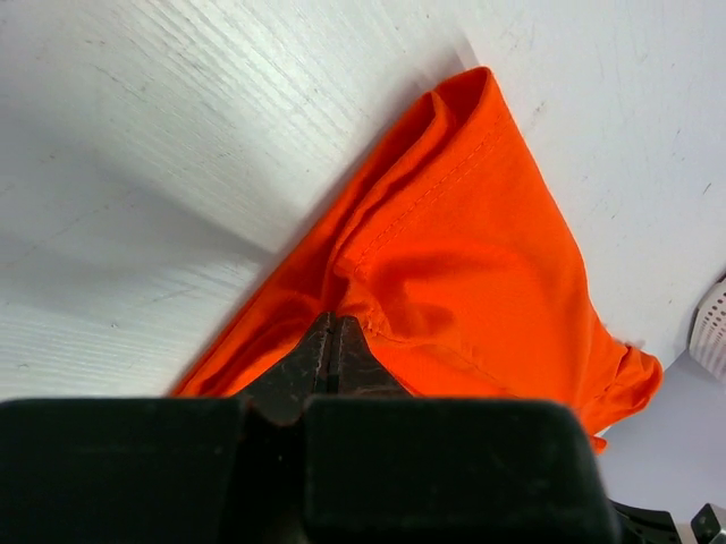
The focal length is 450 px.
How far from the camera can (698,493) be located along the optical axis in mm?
783

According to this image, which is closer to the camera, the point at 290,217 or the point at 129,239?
the point at 129,239

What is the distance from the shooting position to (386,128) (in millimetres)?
150

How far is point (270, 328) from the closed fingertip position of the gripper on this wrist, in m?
0.031

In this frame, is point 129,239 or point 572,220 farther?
point 572,220

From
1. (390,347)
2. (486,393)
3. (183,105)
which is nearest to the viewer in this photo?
(183,105)

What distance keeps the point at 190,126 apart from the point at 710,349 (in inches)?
32.66

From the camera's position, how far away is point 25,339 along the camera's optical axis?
12.3 centimetres

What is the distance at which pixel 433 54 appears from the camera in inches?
5.63

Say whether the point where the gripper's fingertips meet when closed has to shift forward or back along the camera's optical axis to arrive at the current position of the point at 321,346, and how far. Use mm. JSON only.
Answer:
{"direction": "back", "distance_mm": 38}

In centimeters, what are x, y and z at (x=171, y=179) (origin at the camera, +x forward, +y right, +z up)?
(12.0, -4.9, 2.6)

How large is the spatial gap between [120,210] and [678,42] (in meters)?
0.262

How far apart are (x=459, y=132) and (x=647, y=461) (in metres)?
0.943

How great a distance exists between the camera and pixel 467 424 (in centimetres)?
3.3

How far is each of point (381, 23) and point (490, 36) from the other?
4.7 centimetres

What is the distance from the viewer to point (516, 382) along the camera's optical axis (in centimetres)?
33.3

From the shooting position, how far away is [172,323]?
147mm

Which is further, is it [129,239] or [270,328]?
[270,328]

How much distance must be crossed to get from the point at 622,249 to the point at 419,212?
24.2 centimetres

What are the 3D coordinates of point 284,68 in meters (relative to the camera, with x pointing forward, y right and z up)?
(0.120, -0.019, 0.056)

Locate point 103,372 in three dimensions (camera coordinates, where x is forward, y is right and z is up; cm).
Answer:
(14.3, -8.1, -3.1)

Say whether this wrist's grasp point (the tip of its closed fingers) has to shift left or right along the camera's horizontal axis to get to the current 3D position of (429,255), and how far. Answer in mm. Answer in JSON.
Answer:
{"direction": "right", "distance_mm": 38}

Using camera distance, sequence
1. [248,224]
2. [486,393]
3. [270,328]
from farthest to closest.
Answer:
[486,393], [270,328], [248,224]

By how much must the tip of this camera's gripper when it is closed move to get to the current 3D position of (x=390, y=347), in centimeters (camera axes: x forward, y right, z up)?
(6.1, 2.2, -1.7)

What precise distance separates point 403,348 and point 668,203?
10.25 inches

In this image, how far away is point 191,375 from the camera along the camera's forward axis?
16.5 cm

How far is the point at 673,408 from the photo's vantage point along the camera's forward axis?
837mm
